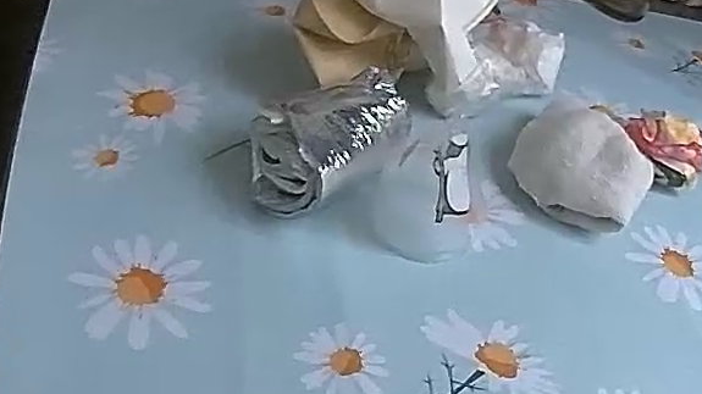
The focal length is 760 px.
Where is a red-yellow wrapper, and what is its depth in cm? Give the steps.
Pixel: (668, 148)
Endpoints: (650, 114), (696, 177)
Size in pixels = √((696 - 650)² + (177 - 114)²) = 78 px
True size ≈ 5.2 cm
Distance from the camera = focal length · true size / size in pixels = 760 · 5.2 / 78 = 50.7 cm
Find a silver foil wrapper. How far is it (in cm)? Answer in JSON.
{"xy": [326, 148], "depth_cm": 34.6}
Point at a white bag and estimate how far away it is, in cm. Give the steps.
Pixel: (582, 172)
Endpoints: (531, 118), (632, 219)
Size in pixels = √((632 - 531)² + (219 - 118)²) = 143 px
True size ≈ 8.6 cm
Distance from the camera = focal length · true size / size in pixels = 760 · 8.6 / 143 = 45.7 cm
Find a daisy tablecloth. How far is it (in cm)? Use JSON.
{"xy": [338, 325], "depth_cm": 35.3}
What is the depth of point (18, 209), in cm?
33.3
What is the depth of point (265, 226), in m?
0.376
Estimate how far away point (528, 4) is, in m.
0.610
